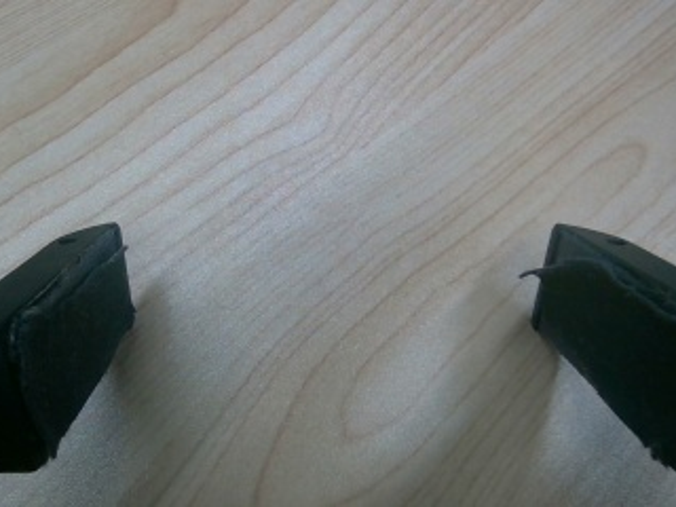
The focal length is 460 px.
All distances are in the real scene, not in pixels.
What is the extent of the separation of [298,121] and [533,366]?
0.08 metres

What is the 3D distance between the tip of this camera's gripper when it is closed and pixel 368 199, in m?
0.02

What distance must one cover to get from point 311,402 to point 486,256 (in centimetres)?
5.3

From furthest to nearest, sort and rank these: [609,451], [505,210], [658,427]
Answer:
1. [505,210]
2. [609,451]
3. [658,427]

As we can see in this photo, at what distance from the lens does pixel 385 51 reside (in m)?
0.13

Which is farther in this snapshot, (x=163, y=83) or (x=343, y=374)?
(x=163, y=83)

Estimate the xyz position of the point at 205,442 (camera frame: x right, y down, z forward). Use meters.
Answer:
(-0.026, 0.037, 0.088)

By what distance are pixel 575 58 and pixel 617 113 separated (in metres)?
0.02

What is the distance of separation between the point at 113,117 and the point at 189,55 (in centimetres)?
2.8

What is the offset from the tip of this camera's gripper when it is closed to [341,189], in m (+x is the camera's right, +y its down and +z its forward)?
(0.001, -0.018, 0.002)

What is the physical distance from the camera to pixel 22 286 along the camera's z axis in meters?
0.06

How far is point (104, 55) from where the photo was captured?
124mm

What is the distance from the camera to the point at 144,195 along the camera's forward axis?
0.356ft

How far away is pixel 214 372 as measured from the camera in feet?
0.31

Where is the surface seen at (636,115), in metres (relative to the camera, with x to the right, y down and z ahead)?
(0.081, -0.038, 0.132)

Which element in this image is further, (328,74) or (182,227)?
(328,74)

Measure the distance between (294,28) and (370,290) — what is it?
3.27 inches

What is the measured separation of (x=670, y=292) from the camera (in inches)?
2.67

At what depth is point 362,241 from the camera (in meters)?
0.11

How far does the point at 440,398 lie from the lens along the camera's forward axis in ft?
0.32

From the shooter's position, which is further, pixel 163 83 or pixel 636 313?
pixel 163 83

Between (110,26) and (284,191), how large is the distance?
76 mm

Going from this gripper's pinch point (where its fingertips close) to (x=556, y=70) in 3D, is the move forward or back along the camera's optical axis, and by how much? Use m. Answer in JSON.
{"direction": "forward", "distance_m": 0.024}

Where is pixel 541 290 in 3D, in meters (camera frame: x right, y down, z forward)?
(0.039, 0.007, 0.093)

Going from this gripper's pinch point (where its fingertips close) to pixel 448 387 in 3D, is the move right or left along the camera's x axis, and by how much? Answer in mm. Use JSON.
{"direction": "right", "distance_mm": 23}

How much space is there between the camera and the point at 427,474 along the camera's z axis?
91mm

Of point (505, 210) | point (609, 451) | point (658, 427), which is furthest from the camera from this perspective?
point (505, 210)
